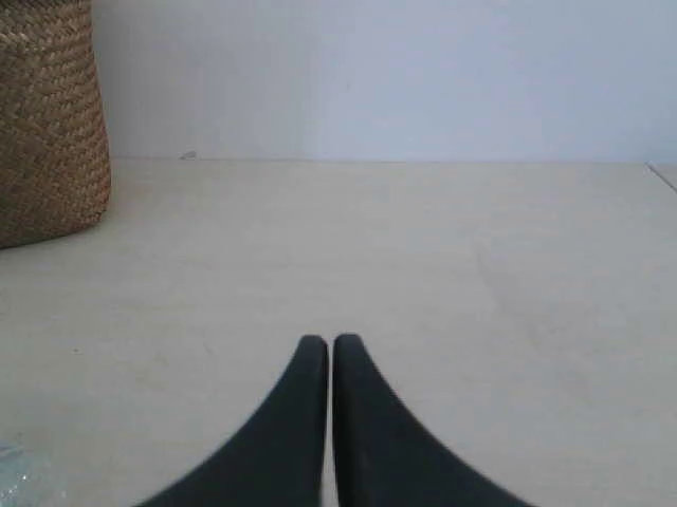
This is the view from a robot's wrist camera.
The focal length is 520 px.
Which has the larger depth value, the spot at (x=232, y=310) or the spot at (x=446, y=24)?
The spot at (x=446, y=24) lies farther out.
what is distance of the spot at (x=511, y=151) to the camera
Depth: 27 inches.
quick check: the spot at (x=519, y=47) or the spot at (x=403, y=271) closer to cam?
Looks like the spot at (x=403, y=271).
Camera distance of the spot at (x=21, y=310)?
17 inches, roughly.
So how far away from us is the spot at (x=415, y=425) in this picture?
Somewhere near 3 inches.
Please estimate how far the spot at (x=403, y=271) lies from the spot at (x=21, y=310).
Approximately 12 inches.
